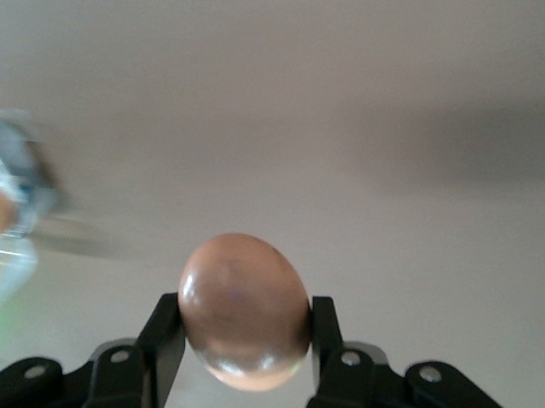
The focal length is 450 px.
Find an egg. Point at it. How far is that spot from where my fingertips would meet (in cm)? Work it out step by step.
Where the fingertips would meet: pixel (249, 320), depth: about 16.4 cm
Egg: pixel (243, 309), depth: about 14.5 cm
Forward = object depth - fingertip depth = 14.5 - 16.4 = -1.9 cm
Right of the fingertips: about -0.1 cm
Down from the fingertips: about -1.0 cm
Distance = sqrt(forward^2 + right^2 + down^2) = sqrt((-1.9)^2 + (-0.1)^2 + (-1.0)^2) = 2.1 cm
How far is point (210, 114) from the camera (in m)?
0.296
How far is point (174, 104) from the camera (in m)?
0.300
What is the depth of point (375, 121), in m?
0.262
